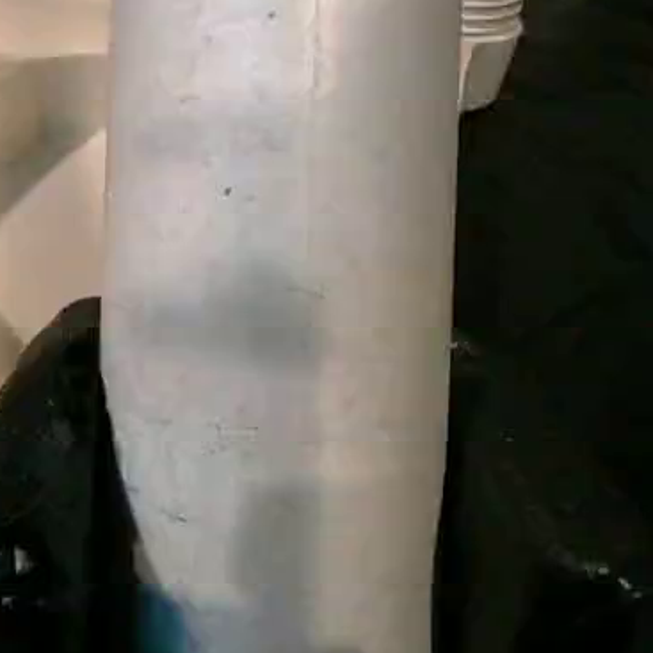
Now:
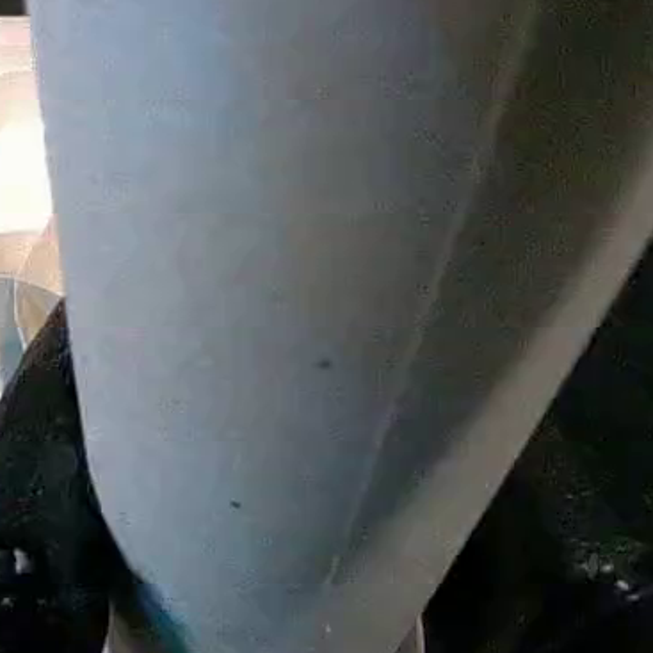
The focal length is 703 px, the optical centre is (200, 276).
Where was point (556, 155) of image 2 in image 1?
moved
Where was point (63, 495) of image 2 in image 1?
on the gripper
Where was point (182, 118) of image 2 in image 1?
moved
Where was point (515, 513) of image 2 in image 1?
on the gripper
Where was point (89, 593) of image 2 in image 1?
on the gripper
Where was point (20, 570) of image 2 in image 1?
on the gripper
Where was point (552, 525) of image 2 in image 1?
on the gripper
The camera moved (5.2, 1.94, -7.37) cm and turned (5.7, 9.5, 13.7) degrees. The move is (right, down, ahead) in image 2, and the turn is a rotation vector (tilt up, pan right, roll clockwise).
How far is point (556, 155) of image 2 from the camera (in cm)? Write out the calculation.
Match in image 1: it moved, so can't triangulate
Estimated depth: about 4.2 cm
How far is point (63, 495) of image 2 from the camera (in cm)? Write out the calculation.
Match in image 1: it moves with the camera, so can't triangulate
Estimated depth: about 6.9 cm
